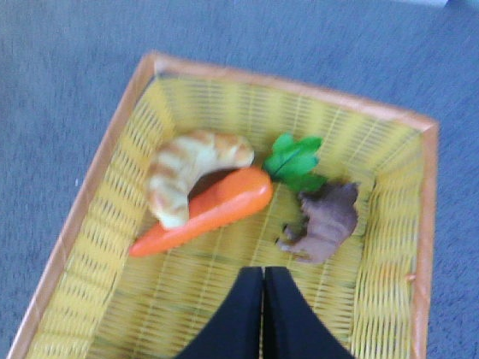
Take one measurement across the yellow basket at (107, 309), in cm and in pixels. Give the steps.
Real span ≈ 29.5 cm
Edge pixels: (62, 230), (432, 250)
Span in the image = √((432 - 62)² + (250 - 230)²) = 371 px
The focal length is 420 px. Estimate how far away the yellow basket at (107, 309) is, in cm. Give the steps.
Distance from the camera = focal length × real span / span in the image = 420 × 29.5 / 371 = 33.4 cm
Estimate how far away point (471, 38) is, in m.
0.528
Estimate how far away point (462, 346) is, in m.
0.389
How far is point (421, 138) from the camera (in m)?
0.400
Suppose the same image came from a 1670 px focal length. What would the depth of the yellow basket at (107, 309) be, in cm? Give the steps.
Distance from the camera = focal length × real span / span in the image = 1670 × 29.5 / 371 = 132.8 cm
